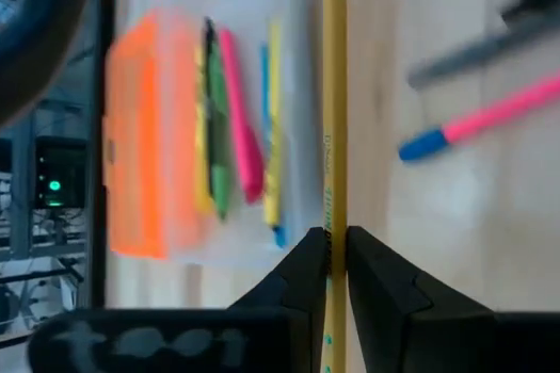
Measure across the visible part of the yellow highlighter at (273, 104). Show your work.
Physical size ≈ 12.1 cm
Edges: (271, 227), (275, 21)
Size in pixels = √((275 - 271)² + (227 - 21)²) = 206 px
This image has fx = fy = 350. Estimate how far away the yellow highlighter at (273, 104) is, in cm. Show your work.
Distance from the camera = focal length · physical size / size in pixels = 350 · 12.1 / 206 = 20.6 cm
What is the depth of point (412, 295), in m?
0.064
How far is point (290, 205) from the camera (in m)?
0.190
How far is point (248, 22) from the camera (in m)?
0.253
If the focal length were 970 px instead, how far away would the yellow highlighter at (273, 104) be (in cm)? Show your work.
Distance from the camera = focal length · physical size / size in pixels = 970 · 12.1 / 206 = 57.0 cm
